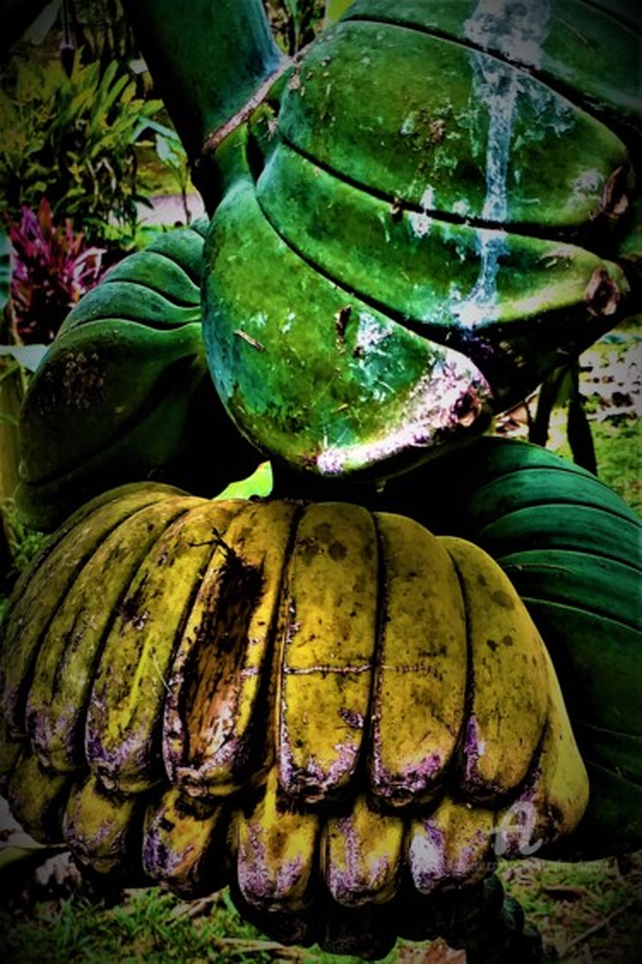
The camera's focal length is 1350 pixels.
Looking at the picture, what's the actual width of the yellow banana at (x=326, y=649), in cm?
Approximately 4.1 centimetres.
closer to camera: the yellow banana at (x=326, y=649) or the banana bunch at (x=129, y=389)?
The yellow banana.
